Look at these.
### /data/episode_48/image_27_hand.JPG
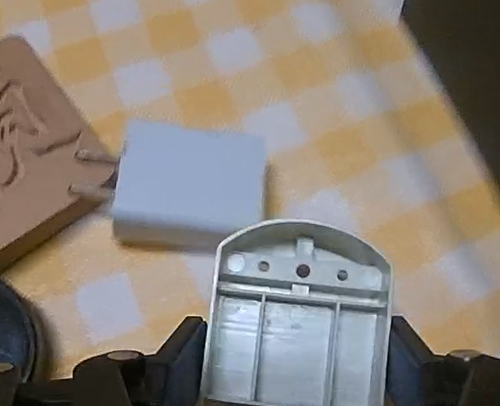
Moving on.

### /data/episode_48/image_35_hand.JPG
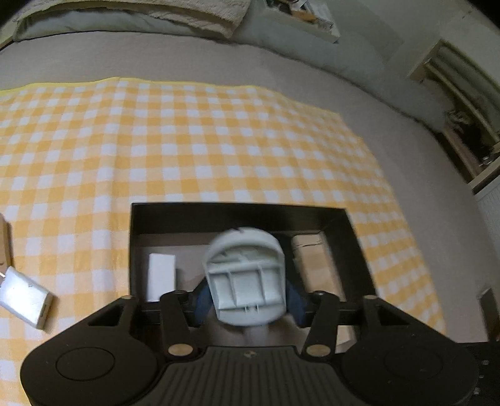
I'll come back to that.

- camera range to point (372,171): 44 centimeters
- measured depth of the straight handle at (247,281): 14 centimeters
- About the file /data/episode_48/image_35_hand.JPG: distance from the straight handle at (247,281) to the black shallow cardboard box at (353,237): 13 centimeters
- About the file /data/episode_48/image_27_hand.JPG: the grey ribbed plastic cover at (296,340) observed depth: 14 centimeters
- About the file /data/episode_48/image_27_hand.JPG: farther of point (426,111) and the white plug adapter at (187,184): point (426,111)
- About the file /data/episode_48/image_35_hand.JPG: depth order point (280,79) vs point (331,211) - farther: point (280,79)
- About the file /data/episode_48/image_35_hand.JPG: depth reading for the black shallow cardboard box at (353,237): 21 centimeters
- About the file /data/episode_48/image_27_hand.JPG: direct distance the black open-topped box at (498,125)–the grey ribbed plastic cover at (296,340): 12 centimeters
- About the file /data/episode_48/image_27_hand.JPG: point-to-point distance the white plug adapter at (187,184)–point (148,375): 8 centimeters
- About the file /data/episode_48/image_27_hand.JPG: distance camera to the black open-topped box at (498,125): 20 centimeters
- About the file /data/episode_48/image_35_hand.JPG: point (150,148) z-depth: 26 centimeters
